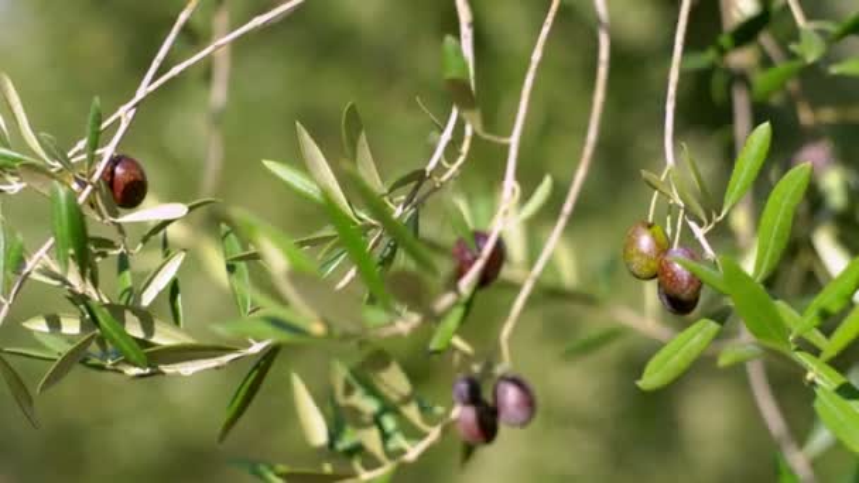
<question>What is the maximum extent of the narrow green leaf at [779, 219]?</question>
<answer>around 1.7 inches</answer>
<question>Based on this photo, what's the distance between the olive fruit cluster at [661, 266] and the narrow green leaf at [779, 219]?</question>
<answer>around 1.8 inches</answer>
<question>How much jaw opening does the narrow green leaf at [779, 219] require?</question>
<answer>around 0.5 inches</answer>
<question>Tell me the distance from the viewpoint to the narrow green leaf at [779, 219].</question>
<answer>around 25.0 inches</answer>
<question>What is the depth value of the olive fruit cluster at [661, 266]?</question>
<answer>around 24.9 inches</answer>
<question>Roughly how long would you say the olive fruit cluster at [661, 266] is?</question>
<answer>around 1.4 inches</answer>
